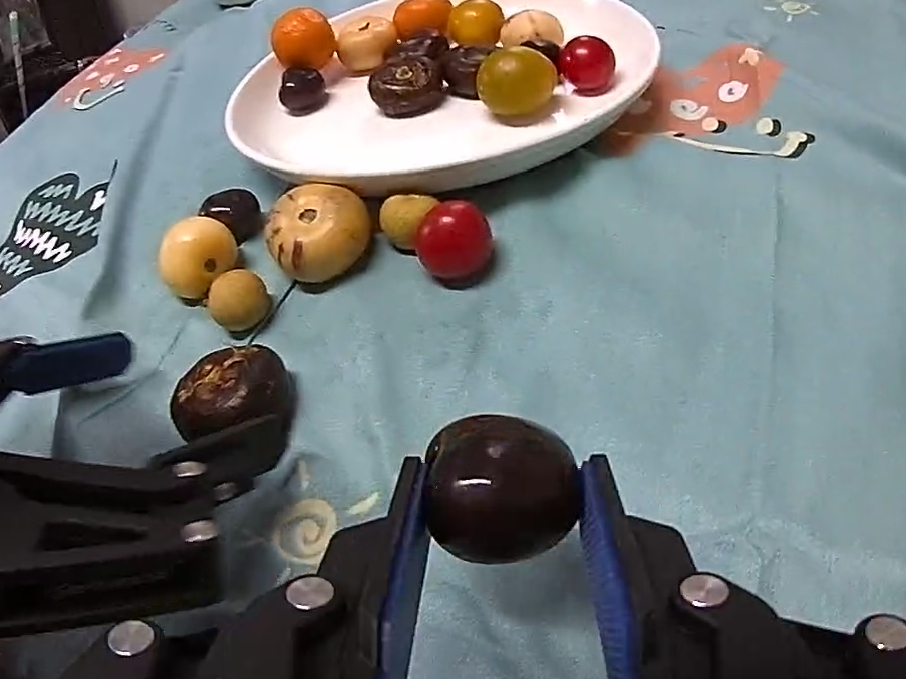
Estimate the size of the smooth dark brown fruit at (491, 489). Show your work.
True span ≈ 2.9 cm
Endpoints: (424, 489), (581, 489)
Span in the image = 581 - 424 = 157 px
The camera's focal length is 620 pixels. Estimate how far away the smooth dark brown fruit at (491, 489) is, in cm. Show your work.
Distance from the camera = focal length · true span / span in the image = 620 · 2.9 / 157 = 11.5 cm
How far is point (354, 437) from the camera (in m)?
0.20
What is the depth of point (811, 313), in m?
0.21
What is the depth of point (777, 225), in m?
0.24
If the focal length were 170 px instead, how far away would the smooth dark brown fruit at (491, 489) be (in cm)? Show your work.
Distance from the camera = focal length · true span / span in the image = 170 · 2.9 / 157 = 3.1 cm
